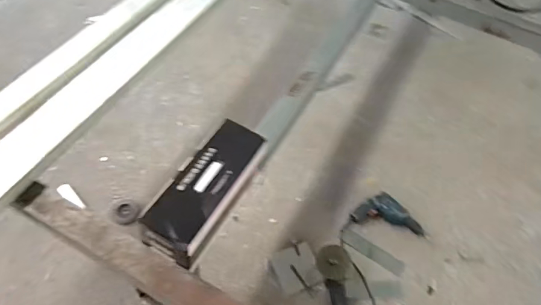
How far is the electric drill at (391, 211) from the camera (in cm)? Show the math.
Opposite edges: (349, 215), (424, 230)
Physical size ~ 29.3 cm
Apparent size = sqrt((424 - 349)**2 + (230 - 215)**2) = 76 px
Focal length ~ 440 px
Depth = focal length * physical size / apparent size = 440 * 29.3 / 76 = 169.6 cm
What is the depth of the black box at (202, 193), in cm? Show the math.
Opposite edges: (241, 124), (159, 250)
Physical size ~ 38.2 cm
Apparent size = sqrt((241 - 159)**2 + (250 - 124)**2) = 150 px
Depth = focal length * physical size / apparent size = 440 * 38.2 / 150 = 112.1 cm
